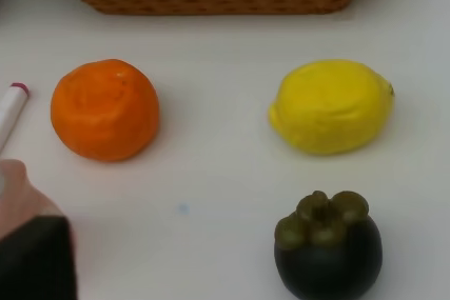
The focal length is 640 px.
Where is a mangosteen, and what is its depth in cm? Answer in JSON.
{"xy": [329, 247], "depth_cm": 35.6}
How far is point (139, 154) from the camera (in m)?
0.470
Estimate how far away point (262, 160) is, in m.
0.460
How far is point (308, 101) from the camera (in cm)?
41.9
